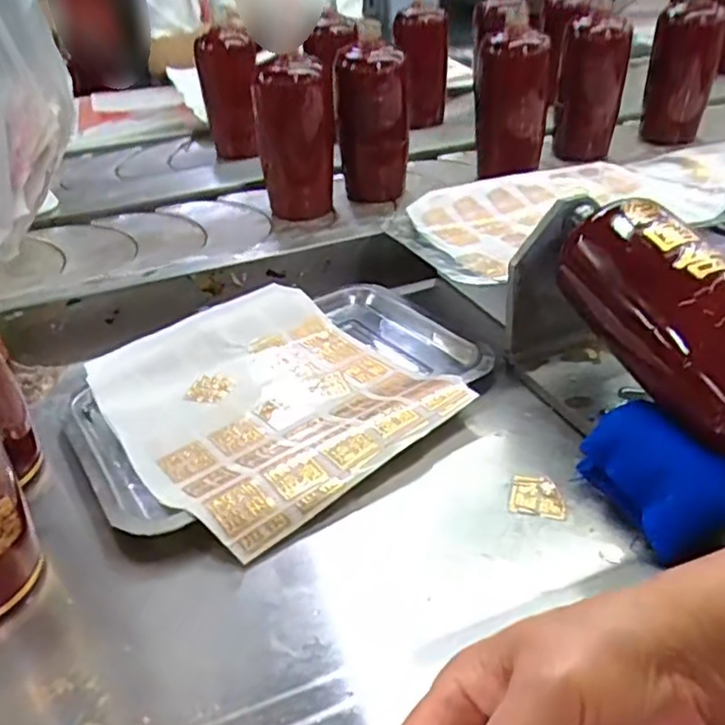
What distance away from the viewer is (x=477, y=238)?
652 mm

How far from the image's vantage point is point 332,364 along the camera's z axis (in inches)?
22.14

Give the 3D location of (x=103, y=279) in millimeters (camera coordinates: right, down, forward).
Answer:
(-258, -83, 654)

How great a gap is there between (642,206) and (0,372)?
434 millimetres

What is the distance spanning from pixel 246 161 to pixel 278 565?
0.782 metres

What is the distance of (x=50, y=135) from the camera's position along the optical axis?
432mm

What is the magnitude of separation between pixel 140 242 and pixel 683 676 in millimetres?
696

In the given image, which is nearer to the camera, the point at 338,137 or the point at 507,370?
the point at 507,370

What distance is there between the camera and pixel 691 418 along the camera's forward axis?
373 mm

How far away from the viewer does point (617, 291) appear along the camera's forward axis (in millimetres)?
416

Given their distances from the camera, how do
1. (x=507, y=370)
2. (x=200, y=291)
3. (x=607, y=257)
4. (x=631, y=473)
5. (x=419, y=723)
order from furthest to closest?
(x=200, y=291) → (x=507, y=370) → (x=607, y=257) → (x=631, y=473) → (x=419, y=723)

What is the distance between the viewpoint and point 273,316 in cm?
60.6

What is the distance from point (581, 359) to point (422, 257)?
164 mm

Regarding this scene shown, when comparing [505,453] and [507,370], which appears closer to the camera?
[505,453]

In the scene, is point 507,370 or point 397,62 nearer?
point 507,370

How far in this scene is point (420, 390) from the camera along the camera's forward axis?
1.607 feet

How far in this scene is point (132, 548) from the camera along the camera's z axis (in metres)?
0.397

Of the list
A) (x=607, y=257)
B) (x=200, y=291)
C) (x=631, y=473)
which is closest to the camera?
(x=631, y=473)

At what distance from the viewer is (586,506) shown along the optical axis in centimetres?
39.5

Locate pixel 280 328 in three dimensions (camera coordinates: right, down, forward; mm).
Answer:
(-75, -31, 604)

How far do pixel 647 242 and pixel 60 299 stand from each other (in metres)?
0.504

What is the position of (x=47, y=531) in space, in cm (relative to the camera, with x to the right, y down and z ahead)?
(-21.5, 11.5, 44.6)

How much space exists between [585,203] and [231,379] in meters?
0.312
